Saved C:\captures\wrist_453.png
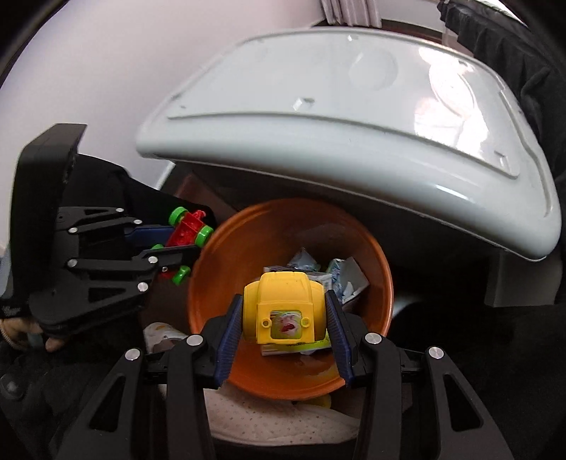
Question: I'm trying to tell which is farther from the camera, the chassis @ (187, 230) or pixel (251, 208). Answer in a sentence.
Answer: That would be pixel (251, 208).

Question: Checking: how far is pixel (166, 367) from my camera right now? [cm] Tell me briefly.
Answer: Depth: 6.4 cm.

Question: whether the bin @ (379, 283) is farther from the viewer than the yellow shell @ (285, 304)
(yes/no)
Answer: Yes

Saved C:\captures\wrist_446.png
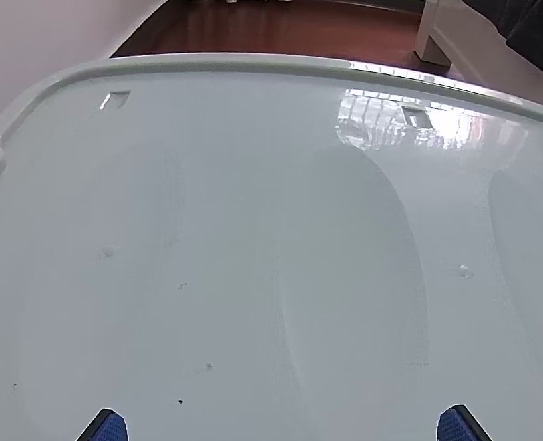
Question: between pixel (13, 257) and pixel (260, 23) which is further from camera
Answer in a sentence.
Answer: I'd go with pixel (260, 23).

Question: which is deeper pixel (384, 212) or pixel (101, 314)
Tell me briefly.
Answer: Pixel (384, 212), I'd say.

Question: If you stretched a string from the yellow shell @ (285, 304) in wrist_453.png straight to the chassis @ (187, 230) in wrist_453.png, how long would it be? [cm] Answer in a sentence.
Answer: The distance is about 13.1 cm.

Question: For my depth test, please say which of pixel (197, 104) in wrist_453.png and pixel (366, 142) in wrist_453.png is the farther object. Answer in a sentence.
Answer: My answer is pixel (197, 104) in wrist_453.png.

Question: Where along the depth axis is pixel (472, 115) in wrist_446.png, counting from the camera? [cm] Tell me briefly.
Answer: Around 30.5 cm.

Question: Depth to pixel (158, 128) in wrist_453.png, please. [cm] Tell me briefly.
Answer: Roughly 27.8 cm from the viewpoint.

